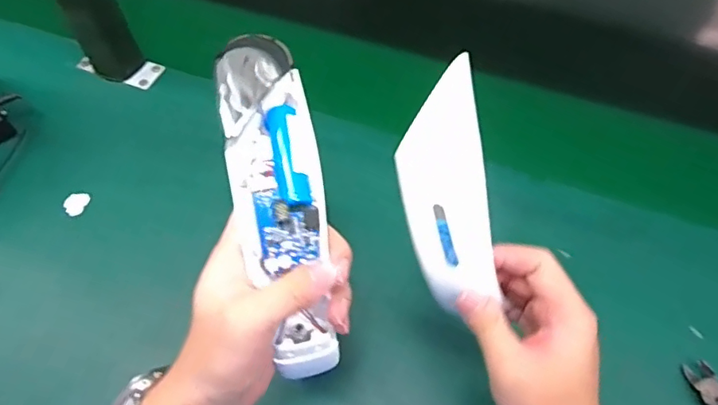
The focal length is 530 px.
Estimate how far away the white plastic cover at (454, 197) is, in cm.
31.2
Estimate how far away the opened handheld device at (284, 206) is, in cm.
32.0
